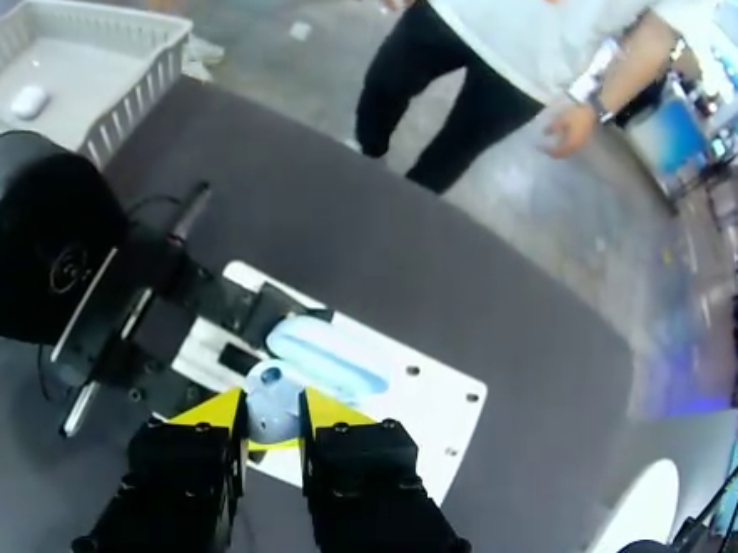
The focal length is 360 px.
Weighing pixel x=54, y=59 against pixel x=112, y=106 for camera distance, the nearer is pixel x=112, y=106.
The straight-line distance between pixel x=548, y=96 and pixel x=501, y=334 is 47.8 cm.
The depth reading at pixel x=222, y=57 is 120.6 cm.
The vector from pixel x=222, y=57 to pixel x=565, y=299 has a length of 150.6 cm.
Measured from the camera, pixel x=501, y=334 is 39.0 cm away.
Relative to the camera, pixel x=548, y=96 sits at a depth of 55.4 cm.
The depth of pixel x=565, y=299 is 44.7 cm.
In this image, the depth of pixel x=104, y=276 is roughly 11.2 cm.
